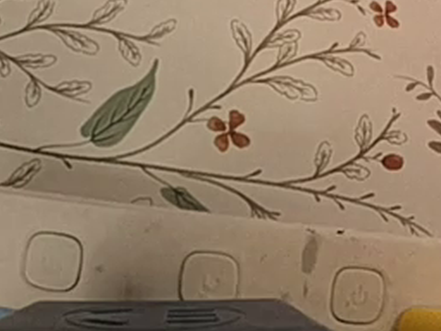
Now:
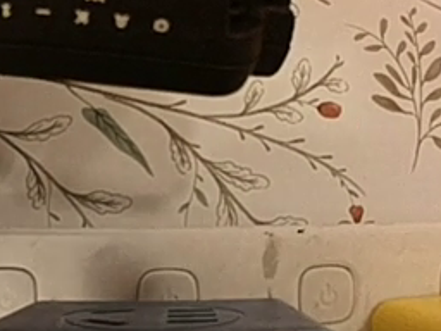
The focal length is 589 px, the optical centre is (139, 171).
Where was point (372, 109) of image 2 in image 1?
[430, 155]
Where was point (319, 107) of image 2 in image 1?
[383, 161]
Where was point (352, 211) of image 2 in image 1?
hidden
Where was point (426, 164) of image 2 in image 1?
out of view
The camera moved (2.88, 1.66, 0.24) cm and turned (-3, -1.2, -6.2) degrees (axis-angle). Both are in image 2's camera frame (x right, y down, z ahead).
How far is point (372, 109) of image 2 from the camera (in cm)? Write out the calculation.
Match in image 1: (430, 155)
Lens distortion: too large to triangulate
Estimated depth ≈ 18.4 cm
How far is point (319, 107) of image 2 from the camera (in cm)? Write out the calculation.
Match in image 1: (383, 161)
Lens distortion: too large to triangulate
Estimated depth ≈ 18.4 cm
